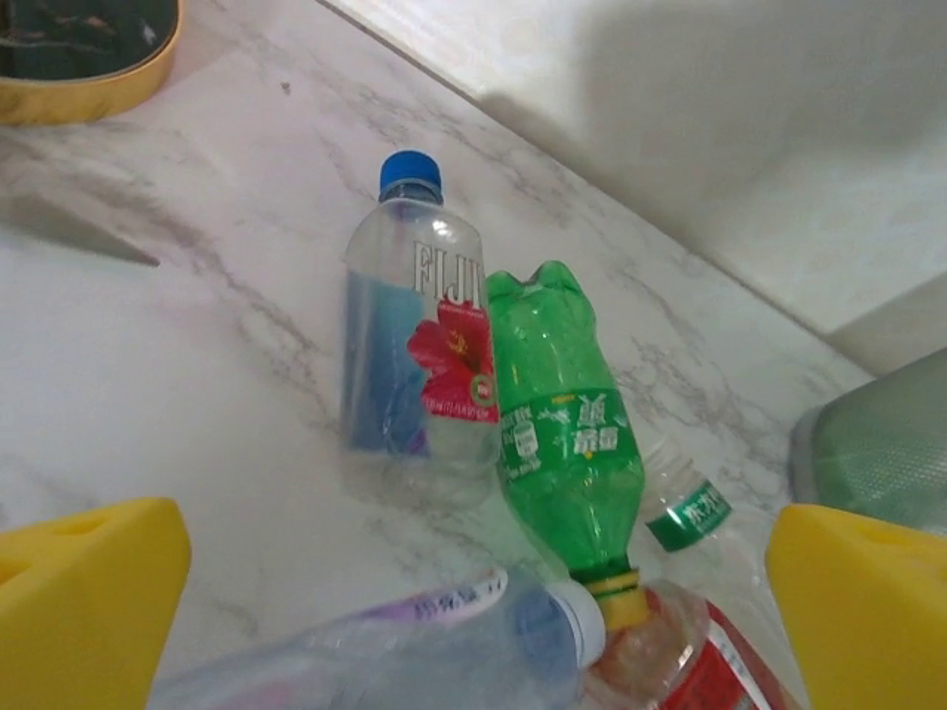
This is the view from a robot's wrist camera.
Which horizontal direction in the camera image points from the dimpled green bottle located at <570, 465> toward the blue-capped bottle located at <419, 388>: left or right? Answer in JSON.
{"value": "left"}
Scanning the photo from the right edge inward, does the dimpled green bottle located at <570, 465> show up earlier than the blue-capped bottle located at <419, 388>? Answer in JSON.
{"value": "yes"}
